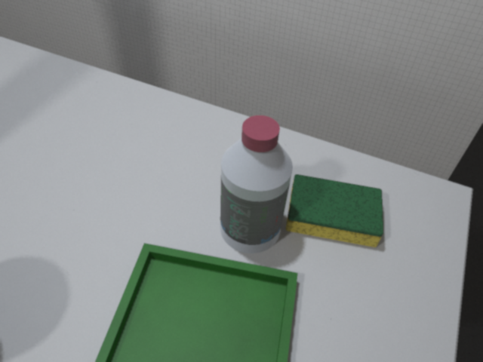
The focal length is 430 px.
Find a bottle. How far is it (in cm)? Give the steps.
Position in the image: (254, 187)
Edges: (221, 183), (289, 185)
Size in the image = sqrt((289 - 221)^2 + (185 - 183)^2) = 68 px
Actual size: about 5.8 cm
Distance = focal length * actual size / size in the image = 430 * 5.8 / 68 = 36.7 cm
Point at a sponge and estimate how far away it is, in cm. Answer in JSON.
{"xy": [336, 210], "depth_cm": 42.8}
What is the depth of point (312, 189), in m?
0.445
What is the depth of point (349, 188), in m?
0.448
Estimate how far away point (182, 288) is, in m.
0.388
